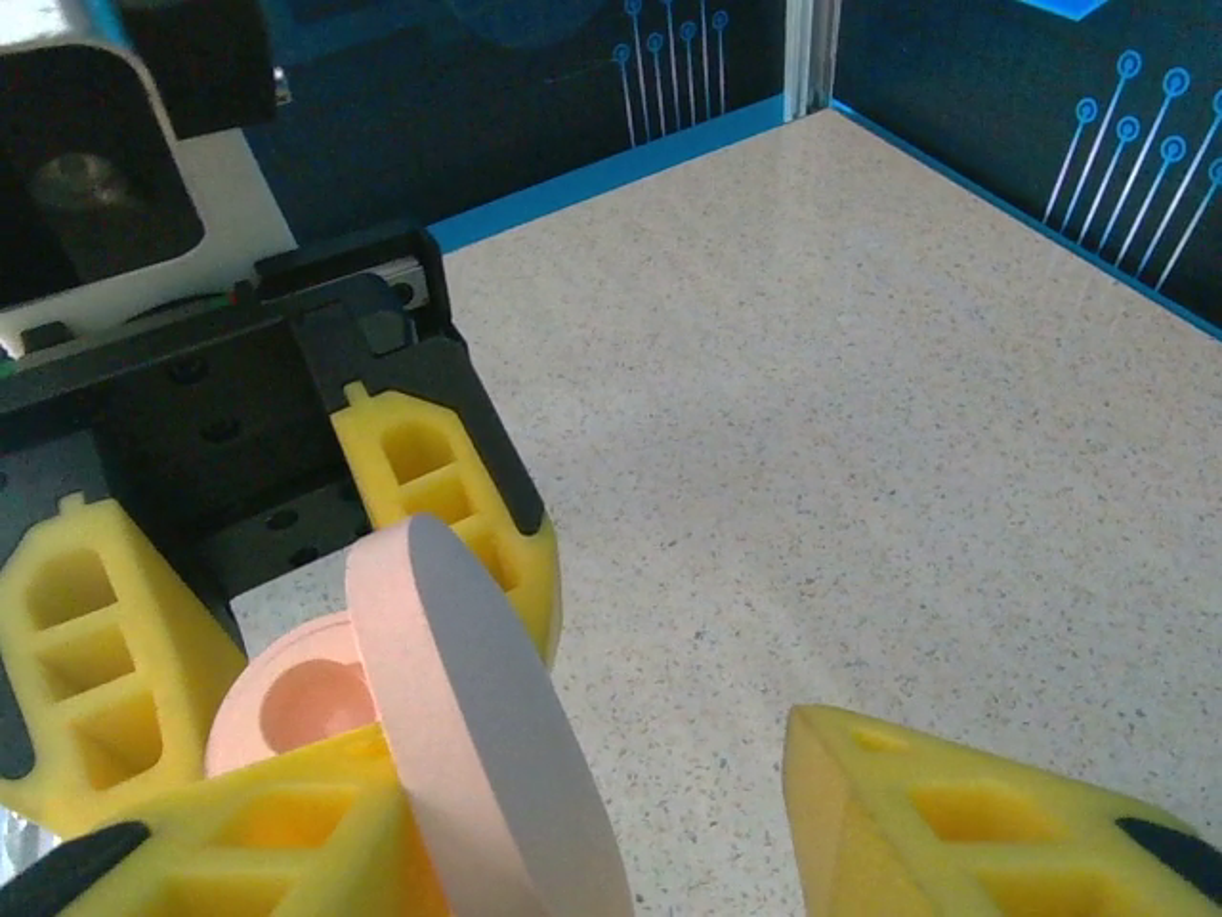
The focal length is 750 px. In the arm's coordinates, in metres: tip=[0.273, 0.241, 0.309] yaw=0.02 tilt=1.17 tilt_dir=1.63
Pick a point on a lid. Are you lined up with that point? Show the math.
Lid: pixel (480, 726)
Where the gripper would land if it went straight down: below the picture
Gap right in the picture ≈ -0.012 m
Gap up in the picture ≈ -0.007 m (measured in the arm's xy plane; from this camera angle, the point appears above the landing spot)
Picture right, in the arm's axes = (cos(yaw), sin(yaw)) = (cos(0.02), sin(0.02)) = (1.000, 0.020)
Picture up, in the arm's axes = (-sin(yaw), cos(yaw)) = (-0.020, 1.000)
Move = gap right × picture right + gap up × picture up = -0.012 × (1.000, 0.020) + (-0.007) × (-0.020, 1.000) = (-0.012, -0.007) m
New position = tip + move = (0.273, 0.241) + (-0.012, -0.007) = (0.261, 0.234) m
Length of the move = √((-0.012)² + (-0.007)²) = 0.014 m
Lined up (within 0.02 m)? 0.014 < 0.02, so yes
